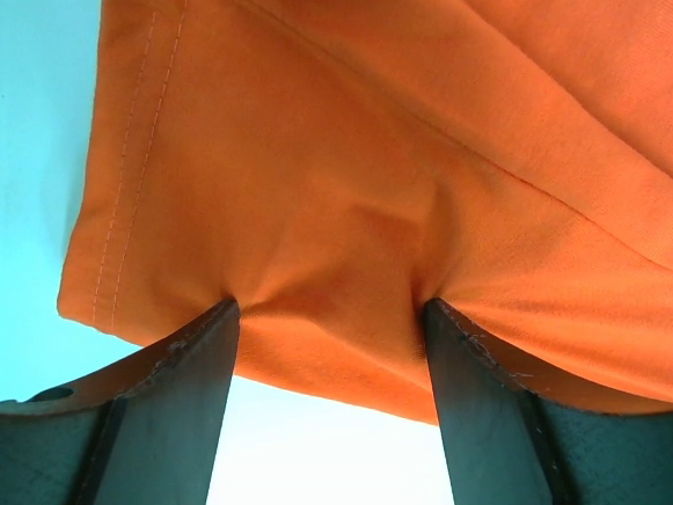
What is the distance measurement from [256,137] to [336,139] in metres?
0.022

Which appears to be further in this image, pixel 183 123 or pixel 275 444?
pixel 275 444

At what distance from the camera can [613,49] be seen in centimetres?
11.1

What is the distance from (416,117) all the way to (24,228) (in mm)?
127

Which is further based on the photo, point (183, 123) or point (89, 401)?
point (183, 123)

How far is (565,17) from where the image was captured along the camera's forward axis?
0.108 meters

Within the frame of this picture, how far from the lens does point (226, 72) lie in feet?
0.382

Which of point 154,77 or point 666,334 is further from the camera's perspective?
point 666,334

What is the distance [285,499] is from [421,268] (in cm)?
14.8

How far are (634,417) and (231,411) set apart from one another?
0.165 metres

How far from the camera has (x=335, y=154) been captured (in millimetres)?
125

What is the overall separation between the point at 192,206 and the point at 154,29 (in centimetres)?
4.7

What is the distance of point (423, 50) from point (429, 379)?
4.11 inches

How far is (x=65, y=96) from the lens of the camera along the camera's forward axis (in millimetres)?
122

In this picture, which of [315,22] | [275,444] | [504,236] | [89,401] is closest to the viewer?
[89,401]

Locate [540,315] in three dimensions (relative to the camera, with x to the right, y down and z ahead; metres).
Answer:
(0.065, 0.020, 0.144)

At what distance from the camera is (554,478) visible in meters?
0.063

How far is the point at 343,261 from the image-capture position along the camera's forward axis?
0.455 ft

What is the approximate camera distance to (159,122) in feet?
0.403

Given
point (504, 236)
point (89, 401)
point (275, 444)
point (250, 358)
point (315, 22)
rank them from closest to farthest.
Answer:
point (89, 401) < point (315, 22) < point (504, 236) < point (250, 358) < point (275, 444)

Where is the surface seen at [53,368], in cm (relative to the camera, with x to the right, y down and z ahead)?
(-11.2, 4.6, 17.7)

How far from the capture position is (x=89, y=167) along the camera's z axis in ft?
0.425

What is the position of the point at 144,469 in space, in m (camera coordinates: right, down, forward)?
(-0.033, 0.037, 0.077)
